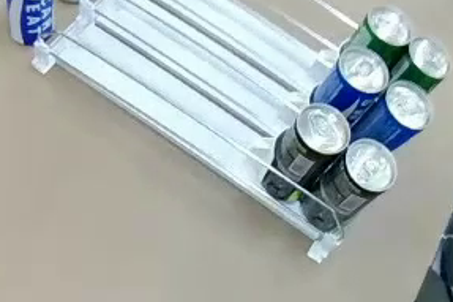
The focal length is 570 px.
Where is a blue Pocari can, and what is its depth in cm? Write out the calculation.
Position in the image: (354, 86)
Edge pixels: (332, 69), (375, 99)
Apparent span = √((375 - 332)² + (99 - 69)²) = 52 px
True span ≈ 4.9 cm
Distance = focal length × true span / apparent span = 570 × 4.9 / 52 = 53.7 cm
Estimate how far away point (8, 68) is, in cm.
59.2
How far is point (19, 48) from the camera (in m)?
0.603
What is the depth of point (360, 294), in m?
0.595
